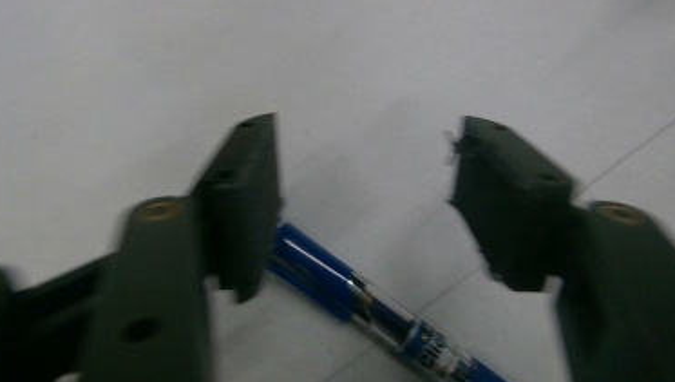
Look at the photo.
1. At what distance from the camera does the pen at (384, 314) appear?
11.4 cm.
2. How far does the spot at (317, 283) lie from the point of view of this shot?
11.6 cm.
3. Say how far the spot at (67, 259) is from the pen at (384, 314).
9.9 cm.
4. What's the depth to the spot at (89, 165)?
13.1 cm.
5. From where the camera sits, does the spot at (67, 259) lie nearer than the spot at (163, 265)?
No.
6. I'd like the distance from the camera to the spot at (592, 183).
13.4 cm.
